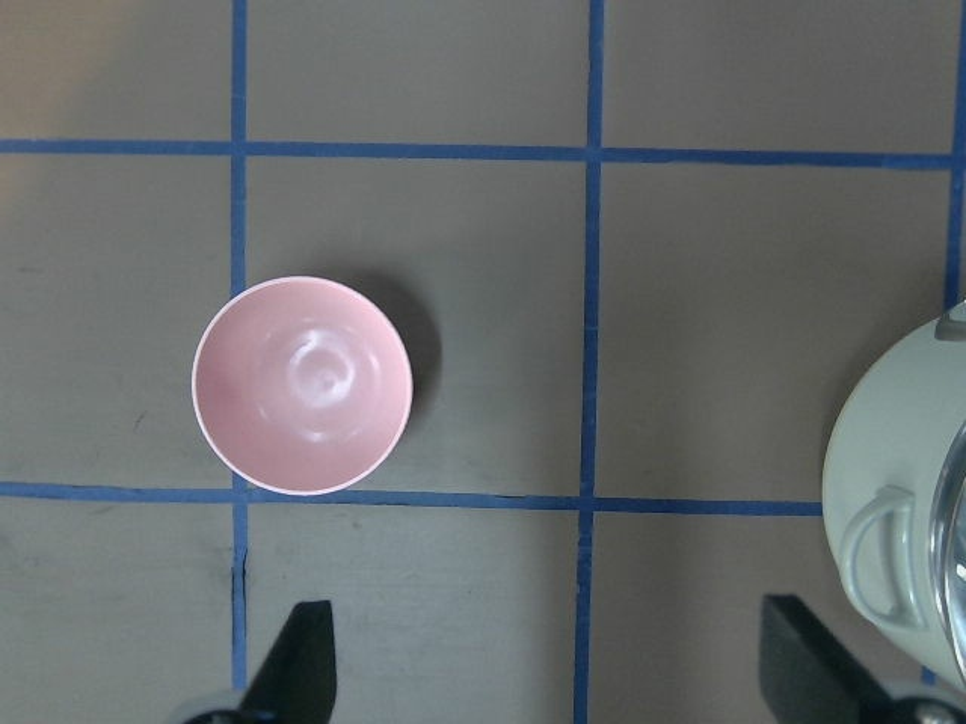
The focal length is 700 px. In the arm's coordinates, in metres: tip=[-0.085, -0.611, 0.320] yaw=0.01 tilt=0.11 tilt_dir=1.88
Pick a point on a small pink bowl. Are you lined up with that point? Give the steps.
Small pink bowl: at (299, 376)
Going straight down, the gripper lands at: (524, 442)
Gap right in the picture ≈ -0.151 m
Gap up in the picture ≈ 0.050 m
Picture right, in the arm's axes = (cos(yaw), sin(yaw)) = (cos(0.01), sin(0.01)) = (1.000, 0.010)
Picture up, in the arm's axes = (-sin(yaw), cos(yaw)) = (-0.010, 1.000)
Move = gap right × picture right + gap up × picture up = -0.151 × (1.000, 0.010) + 0.050 × (-0.010, 1.000) = (-0.151, 0.048) m
Target = tip + move = (-0.085, -0.611) + (-0.151, 0.048) = (-0.236, -0.563) m
Length of the move = √((-0.151)² + 0.048²) = 0.158 m
Lined up (within 0.02 m)? 0.158 ≥ 0.02, so no
